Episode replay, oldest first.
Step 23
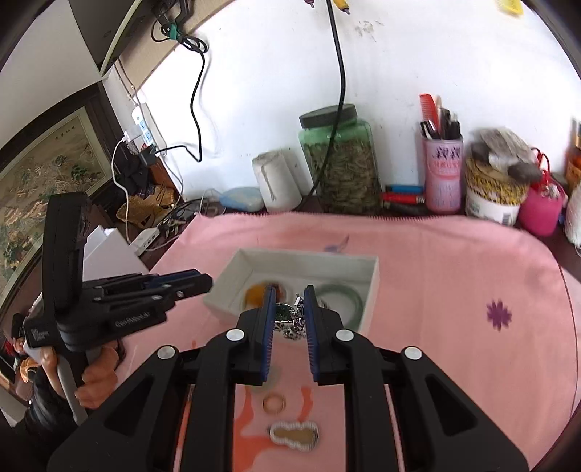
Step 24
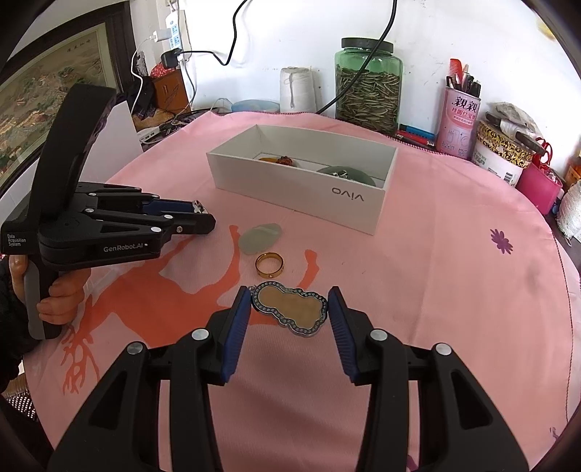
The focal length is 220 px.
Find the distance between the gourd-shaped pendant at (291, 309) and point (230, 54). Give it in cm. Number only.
52.1

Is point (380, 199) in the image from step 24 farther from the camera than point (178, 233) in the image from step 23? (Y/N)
N

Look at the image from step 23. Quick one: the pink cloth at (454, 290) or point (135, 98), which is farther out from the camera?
point (135, 98)

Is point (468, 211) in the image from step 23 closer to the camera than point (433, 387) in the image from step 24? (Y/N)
N

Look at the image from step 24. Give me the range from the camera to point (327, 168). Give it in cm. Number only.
23.9

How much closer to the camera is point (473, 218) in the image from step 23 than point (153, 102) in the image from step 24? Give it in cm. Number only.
144.9

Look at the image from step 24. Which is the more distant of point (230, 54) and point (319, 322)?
point (230, 54)

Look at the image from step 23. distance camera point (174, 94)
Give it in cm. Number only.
42.1

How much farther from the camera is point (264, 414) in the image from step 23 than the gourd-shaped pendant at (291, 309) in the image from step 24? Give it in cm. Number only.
4.3

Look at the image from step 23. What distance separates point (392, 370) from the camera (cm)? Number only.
6.1

